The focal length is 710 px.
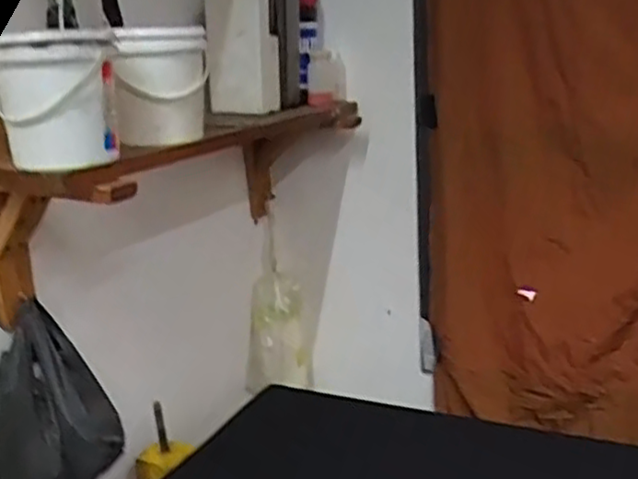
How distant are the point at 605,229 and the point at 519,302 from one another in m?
0.17

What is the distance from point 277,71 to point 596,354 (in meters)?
0.67

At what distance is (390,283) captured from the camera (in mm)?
1260

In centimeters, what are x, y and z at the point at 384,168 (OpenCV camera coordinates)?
(11.0, -12.1, 121.3)

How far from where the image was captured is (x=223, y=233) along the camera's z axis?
4.136 ft

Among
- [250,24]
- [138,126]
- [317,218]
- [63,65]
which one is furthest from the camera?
[317,218]

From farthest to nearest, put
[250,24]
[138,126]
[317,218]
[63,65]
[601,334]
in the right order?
[317,218] → [601,334] → [250,24] → [138,126] → [63,65]

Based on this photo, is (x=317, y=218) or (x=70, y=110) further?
(x=317, y=218)

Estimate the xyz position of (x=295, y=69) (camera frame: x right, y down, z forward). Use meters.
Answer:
(-0.038, -0.267, 1.124)

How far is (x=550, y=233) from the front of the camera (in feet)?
3.59

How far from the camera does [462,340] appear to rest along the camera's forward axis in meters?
1.22

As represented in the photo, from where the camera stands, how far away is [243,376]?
1.35m

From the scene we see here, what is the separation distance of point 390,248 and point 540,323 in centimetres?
27.4

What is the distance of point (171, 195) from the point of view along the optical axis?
1.16m

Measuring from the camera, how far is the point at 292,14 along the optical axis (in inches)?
41.92

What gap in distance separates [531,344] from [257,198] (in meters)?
0.52

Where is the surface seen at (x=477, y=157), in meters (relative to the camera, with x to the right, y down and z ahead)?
(0.238, -0.123, 1.086)

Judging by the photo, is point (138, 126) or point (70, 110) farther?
point (138, 126)

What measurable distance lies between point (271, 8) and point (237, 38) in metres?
0.07

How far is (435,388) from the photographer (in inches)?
51.18

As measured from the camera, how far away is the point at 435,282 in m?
1.21

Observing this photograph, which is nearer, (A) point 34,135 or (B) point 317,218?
(A) point 34,135

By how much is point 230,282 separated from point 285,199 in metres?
0.18
